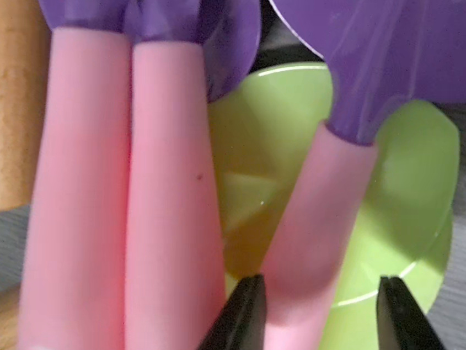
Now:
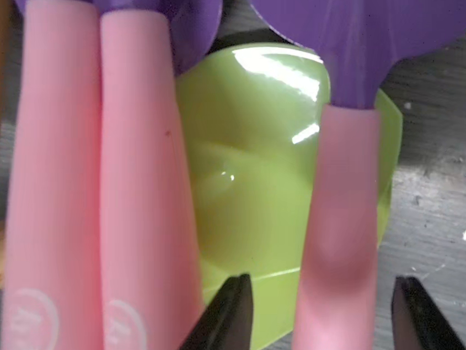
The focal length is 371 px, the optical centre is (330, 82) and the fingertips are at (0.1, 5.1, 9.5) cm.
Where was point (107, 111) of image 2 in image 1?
[135, 150]
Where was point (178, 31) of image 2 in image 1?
[213, 54]
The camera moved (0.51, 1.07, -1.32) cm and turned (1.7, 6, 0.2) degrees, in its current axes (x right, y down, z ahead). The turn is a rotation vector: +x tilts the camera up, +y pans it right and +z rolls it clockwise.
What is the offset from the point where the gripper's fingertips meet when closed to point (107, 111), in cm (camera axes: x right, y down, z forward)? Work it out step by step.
Match in image 1: (135, 150)
Lens distortion: small
Without the rotation = (135, 150) rotated by (-1.7, -6, -0.2) degrees = (81, 167)
Parallax in y = 167 - 111 = 56 px
Pixels from centre = 167 - 82 = 85 px
Depth = (focal length * move down - pixels from centre * move ahead) / parallax = (371 * 1.07 - 85 * (-1.32)) / 56 = (396.97 - (-112.2)) / 56 = 509.17 / 56 = 9.1 cm
Right of the camera = (x - centre x) * depth / focal length = (107 - 330) * 9.1 / 371 = -5.5 cm
Down from the camera = (y - centre y) * depth / focal length = (111 - 82) * 9.1 / 371 = 0.7 cm
Offset = (right, down, depth) - fingertips = (-5.5, 0.7, 9.1) - (0.1, 5.1, 9.5) = (-5.6, -4.4, -0.4) cm
Would closing now pinch that exact spot? no
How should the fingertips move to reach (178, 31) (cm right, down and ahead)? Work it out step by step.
Match in image 1: (213, 54)
Lens distortion: small
Without the rotation = (213, 54) rotated by (-1.7, -6, -0.2) degrees = (169, 65)
Parallax in y = 65 - 31 = 34 px
Pixels from centre = 65 - 82 = -17 px
Depth = (focal length * move down - pixels from centre * move ahead) / parallax = (371 * 1.07 - (-17) * (-1.32)) / 34 = (396.97 - 22.44) / 34 = 374.53 / 34 = 11.0 cm
Right of the camera = (x - centre x) * depth / focal length = (178 - 330) * 11.0 / 371 = -4.5 cm
Down from the camera = (y - centre y) * depth / focal length = (31 - 82) * 11.0 / 371 = -1.5 cm
Offset = (right, down, depth) - fingertips = (-4.5, -1.5, 11.0) - (0.1, 5.1, 9.5) = (-4.6, -6.6, 1.5) cm
Would closing now pinch that exact spot? no
